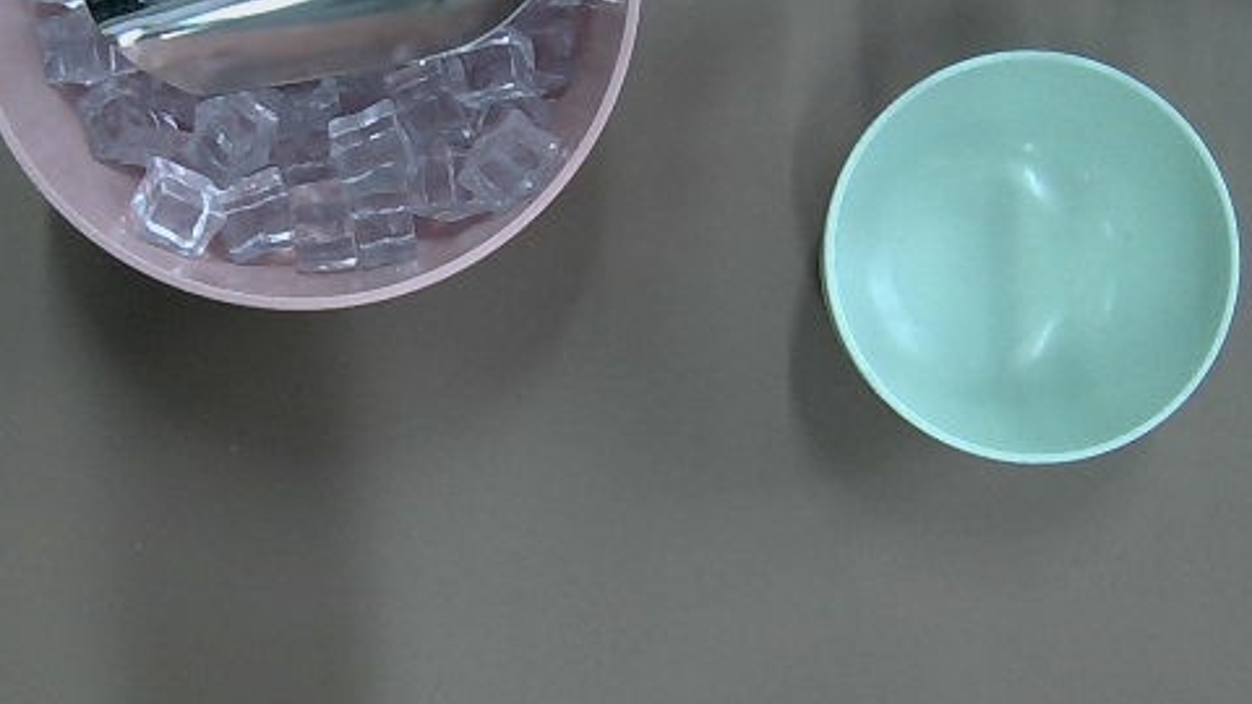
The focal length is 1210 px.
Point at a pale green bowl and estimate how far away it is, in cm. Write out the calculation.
Location: (1034, 238)
Opposite edges: (1030, 53), (1030, 462)
Size in the image = 462 − 53 = 409 px
Actual size ≈ 13.5 cm
Depth = focal length × actual size / size in the image = 1210 × 13.5 / 409 = 39.9 cm
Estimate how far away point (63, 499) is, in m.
0.44
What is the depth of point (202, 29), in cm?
35.7
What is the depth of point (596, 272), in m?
0.45
